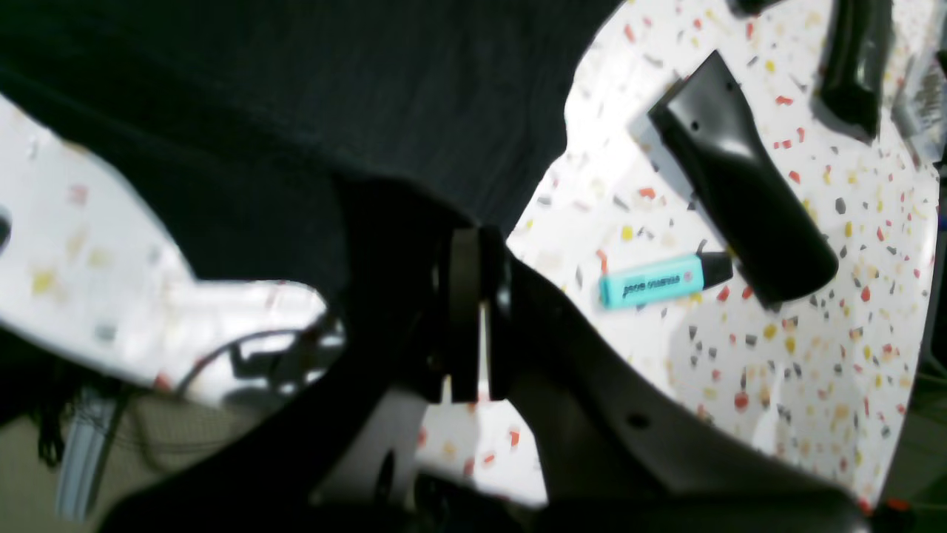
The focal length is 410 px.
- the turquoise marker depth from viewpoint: 10.7 inches
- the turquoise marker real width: 1.0 inches
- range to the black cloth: 7.5 inches
